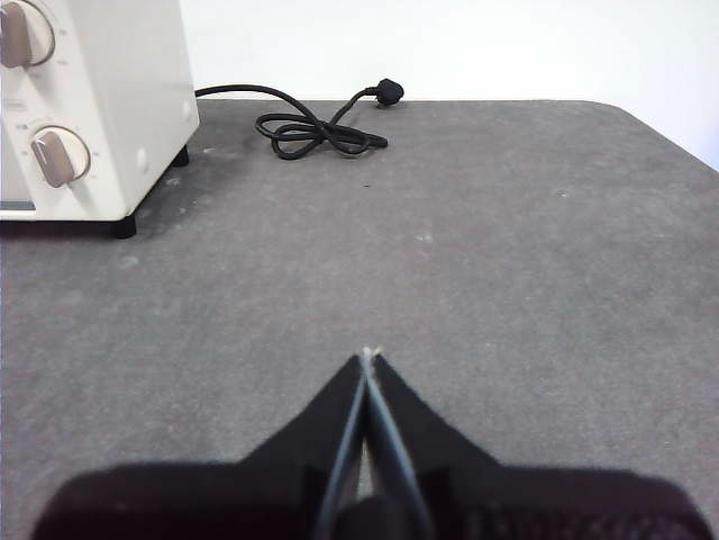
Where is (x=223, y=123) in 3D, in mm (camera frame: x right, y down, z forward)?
(-181, -181, 632)

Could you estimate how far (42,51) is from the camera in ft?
0.979

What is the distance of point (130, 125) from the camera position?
0.373m

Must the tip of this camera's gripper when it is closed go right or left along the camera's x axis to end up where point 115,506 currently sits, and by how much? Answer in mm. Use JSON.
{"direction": "left", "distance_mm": 26}

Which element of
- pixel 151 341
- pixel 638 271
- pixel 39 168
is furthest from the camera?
pixel 638 271

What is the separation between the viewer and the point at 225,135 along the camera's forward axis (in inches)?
23.59

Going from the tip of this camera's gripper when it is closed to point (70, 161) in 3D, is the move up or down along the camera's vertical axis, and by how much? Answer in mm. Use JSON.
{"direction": "up", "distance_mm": 96}

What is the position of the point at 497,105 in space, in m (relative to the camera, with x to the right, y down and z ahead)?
(0.184, -0.234, 0.729)

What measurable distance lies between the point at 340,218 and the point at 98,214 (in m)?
0.185

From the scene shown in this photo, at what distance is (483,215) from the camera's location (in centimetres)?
45.1

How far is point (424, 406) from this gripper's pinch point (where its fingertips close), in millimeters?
36

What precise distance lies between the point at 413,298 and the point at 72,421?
20.9 centimetres

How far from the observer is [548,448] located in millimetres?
251

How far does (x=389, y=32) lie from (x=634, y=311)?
19.96 inches

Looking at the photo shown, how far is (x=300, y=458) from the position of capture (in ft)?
0.261

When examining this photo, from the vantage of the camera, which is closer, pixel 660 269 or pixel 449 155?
pixel 660 269

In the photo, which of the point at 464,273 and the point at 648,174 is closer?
the point at 464,273

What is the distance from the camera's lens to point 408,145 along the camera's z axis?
1.931ft

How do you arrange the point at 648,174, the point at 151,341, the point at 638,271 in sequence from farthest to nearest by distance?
the point at 648,174 → the point at 638,271 → the point at 151,341

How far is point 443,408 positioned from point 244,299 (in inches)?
6.01

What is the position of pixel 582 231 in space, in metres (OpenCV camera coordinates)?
(0.181, -0.031, 0.430)

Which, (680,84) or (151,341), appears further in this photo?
(680,84)

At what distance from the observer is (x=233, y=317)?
0.325m

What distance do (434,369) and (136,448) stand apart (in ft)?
0.522

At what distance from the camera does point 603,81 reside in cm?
72.5

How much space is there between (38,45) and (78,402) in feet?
0.679

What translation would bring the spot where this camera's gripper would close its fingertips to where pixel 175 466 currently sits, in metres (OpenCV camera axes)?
(-0.022, -0.004, -0.076)
